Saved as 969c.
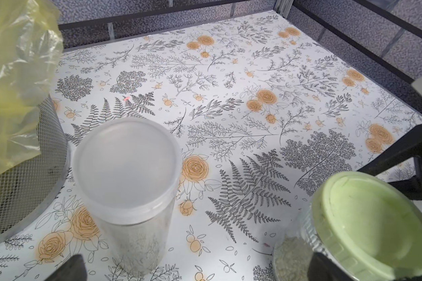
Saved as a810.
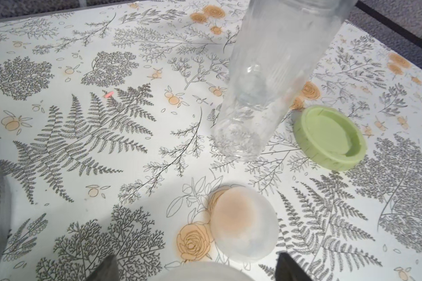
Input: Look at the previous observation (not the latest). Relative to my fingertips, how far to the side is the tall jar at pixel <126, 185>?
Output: 32 mm left
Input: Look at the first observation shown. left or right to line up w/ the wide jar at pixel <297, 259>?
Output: Right
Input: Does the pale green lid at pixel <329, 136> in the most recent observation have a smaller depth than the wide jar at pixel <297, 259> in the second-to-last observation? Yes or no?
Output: No
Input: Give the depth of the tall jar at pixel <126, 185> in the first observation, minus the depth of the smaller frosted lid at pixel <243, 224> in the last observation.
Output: -79 mm
